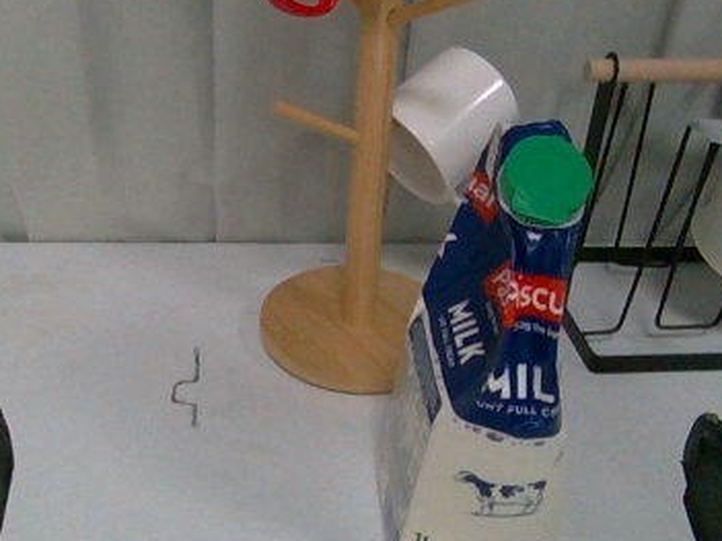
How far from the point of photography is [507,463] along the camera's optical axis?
1.067ft

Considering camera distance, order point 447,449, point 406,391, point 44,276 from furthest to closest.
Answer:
point 44,276
point 406,391
point 447,449

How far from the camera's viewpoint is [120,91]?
0.520 meters

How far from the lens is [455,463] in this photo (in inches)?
13.11

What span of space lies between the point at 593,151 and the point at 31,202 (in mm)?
385

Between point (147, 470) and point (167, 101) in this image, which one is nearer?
point (147, 470)

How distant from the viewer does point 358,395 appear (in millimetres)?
493

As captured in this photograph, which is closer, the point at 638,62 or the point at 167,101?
the point at 638,62

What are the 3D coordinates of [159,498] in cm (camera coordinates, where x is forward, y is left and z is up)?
(41.4, 10.3, -11.7)

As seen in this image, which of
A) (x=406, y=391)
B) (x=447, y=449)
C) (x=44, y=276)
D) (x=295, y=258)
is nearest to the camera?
(x=447, y=449)

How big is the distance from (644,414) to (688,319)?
103mm

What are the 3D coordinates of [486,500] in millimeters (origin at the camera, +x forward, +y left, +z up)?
(341, -50, -92)

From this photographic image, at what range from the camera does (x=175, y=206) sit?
23.22 inches

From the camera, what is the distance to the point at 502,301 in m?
0.307

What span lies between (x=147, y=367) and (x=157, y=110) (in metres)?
0.170

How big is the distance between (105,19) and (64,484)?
27.6cm

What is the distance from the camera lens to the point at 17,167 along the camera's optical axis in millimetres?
548

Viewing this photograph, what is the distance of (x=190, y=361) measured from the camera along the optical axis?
50.8 centimetres

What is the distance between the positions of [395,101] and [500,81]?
6.1 centimetres

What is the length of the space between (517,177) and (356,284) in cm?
23.2

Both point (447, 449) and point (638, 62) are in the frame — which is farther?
point (638, 62)

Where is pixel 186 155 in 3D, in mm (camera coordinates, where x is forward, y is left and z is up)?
(560, 121, 80)

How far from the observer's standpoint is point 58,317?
1.750 feet
